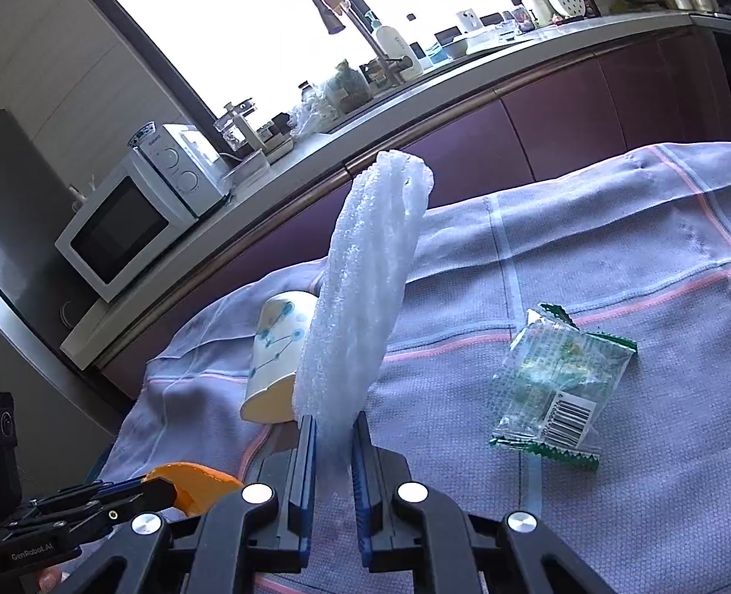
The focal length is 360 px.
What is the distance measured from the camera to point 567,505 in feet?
0.345

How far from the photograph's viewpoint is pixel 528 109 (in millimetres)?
601

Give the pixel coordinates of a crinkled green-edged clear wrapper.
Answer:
(557,386)

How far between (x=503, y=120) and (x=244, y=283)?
600mm

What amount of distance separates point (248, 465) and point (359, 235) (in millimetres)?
175

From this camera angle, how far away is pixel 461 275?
0.804 feet

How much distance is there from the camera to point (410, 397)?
19.3 centimetres

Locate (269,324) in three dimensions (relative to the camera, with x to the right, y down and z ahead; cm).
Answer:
(-6.8, 1.9, 24.7)

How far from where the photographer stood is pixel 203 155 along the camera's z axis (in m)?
0.800

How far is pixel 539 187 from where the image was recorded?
0.868 ft

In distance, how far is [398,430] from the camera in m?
0.179

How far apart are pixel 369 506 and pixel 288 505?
0.062ft

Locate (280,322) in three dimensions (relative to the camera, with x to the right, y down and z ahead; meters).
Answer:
(-0.057, 0.017, 0.238)

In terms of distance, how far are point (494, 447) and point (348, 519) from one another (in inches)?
3.09

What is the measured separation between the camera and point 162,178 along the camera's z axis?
703 millimetres

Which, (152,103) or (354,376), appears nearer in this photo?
(354,376)

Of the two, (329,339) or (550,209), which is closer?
(329,339)

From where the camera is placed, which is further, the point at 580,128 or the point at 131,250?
the point at 131,250

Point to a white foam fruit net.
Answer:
(362,308)
